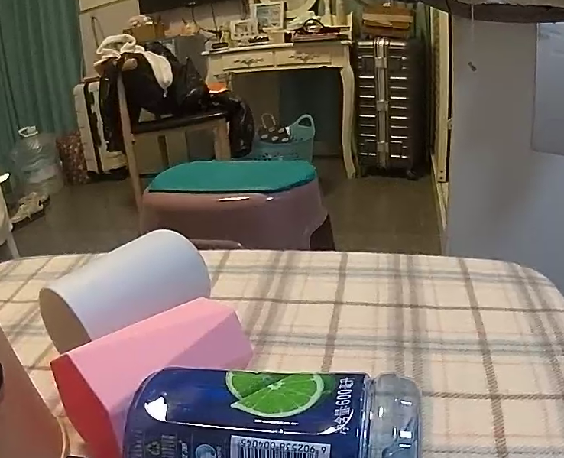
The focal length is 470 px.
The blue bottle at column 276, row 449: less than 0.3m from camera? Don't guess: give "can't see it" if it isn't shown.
yes
